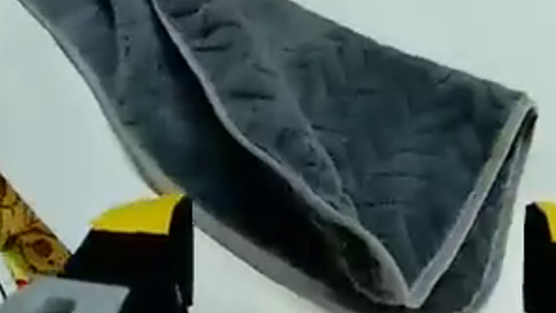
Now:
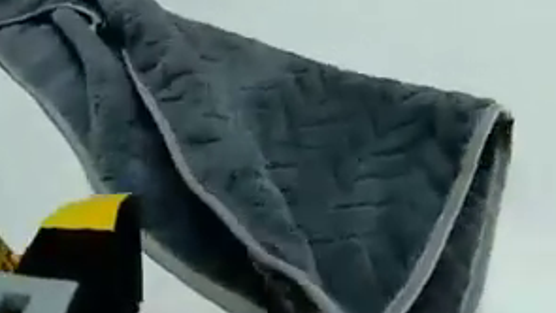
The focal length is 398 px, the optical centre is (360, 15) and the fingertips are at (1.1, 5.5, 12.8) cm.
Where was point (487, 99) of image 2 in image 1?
[519, 92]
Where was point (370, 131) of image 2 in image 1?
[405, 106]
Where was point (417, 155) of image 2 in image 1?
[452, 135]
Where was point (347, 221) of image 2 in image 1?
[388, 188]
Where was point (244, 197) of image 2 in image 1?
[296, 155]
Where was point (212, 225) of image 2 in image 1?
[264, 180]
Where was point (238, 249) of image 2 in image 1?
[297, 206]
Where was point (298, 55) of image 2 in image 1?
[336, 23]
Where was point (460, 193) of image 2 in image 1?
[491, 174]
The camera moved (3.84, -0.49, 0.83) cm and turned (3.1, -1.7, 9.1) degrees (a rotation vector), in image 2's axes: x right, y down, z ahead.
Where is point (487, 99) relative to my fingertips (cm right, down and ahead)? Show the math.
Match in image 1: (519, 92)
Lens distortion: too large to triangulate
Depth ≈ 20.2 cm
Right of the camera ≈ 6.8 cm
Down from the camera ≈ 4.5 cm
Offset = (right, down, depth) − fingertips = (6.8, 4.5, 20.2) − (1.1, 5.5, 12.8) = (5.7, -1.0, 7.4) cm
Between the fingers? no
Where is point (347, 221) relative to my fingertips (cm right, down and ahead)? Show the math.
Match in image 1: (388, 188)
Lens distortion: large, but it mostly cancels out here
Corrected for the turn = (388, 188) rotated by (-3.1, 1.7, -9.1) degrees = (430, 207)
Disparity in x = 430 − 347 = 83 px
Pixels from centre = 430 − 360 = 70 px
Depth = (focal length × move right − pixels from centre × move ahead) / disparity = (398 × 3.84 − 70 × 0.83) / 83 = (1528.32 − 58.1) / 83 = 1470.22 / 83 = 17.7 cm
Right of the camera ≈ -0.6 cm
Down from the camera ≈ 10.1 cm
Offset = (right, down, depth) − fingertips = (-0.6, 10.1, 17.7) − (1.1, 5.5, 12.8) = (-1.7, 4.6, 4.9) cm
Between the fingers? no
